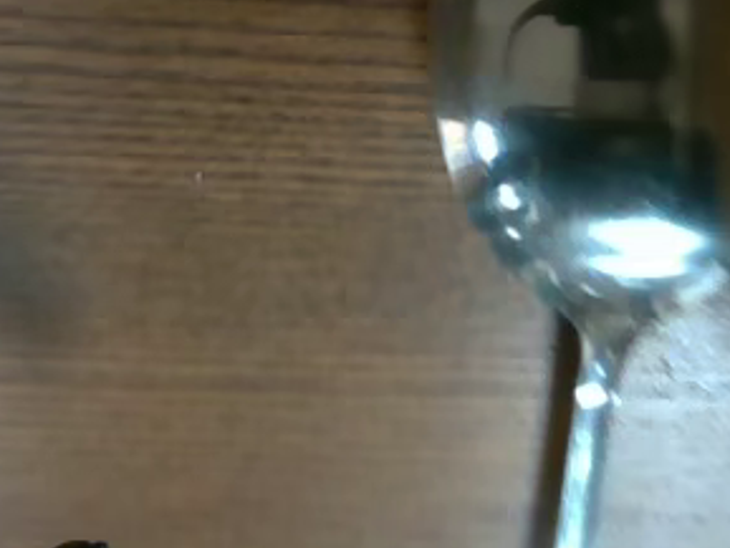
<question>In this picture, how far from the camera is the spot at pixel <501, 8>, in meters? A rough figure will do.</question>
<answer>I'd say 0.08 m.</answer>
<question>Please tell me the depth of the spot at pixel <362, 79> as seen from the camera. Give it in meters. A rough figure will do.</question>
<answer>The spot at pixel <362, 79> sits about 0.09 m away.</answer>
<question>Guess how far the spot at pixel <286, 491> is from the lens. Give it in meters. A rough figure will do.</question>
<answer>Close to 0.13 m.</answer>
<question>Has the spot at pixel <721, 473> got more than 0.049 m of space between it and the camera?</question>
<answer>yep</answer>
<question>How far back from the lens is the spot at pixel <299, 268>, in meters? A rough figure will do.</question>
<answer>It's roughly 0.11 m from the lens.</answer>
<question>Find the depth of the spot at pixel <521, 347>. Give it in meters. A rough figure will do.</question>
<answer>The camera is 0.11 m from the spot at pixel <521, 347>.</answer>
